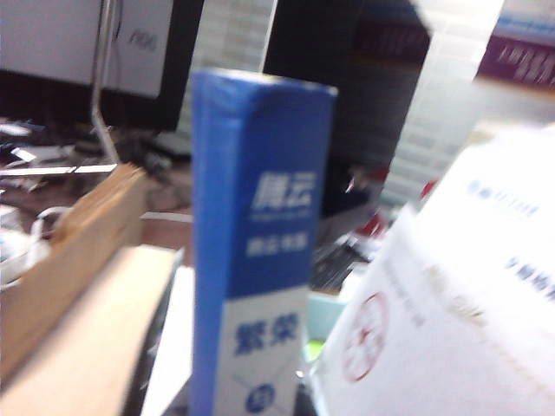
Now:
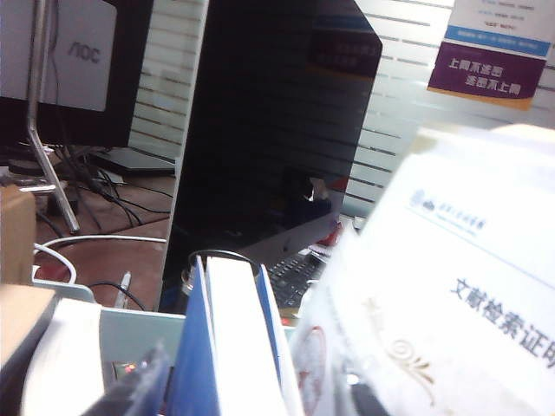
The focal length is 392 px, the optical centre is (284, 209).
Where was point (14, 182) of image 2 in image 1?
[78, 160]
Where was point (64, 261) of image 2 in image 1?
hidden
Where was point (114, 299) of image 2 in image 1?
hidden
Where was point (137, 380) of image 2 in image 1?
on the gripper
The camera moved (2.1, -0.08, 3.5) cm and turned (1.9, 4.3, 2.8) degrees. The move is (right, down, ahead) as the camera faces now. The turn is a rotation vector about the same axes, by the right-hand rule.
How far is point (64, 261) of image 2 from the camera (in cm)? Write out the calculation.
Match in image 1: hidden, so can't triangulate
Depth by eye ≈ 58.8 cm
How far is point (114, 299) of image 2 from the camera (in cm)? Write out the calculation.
Match in image 1: hidden, so can't triangulate
Depth by eye ≈ 54.2 cm
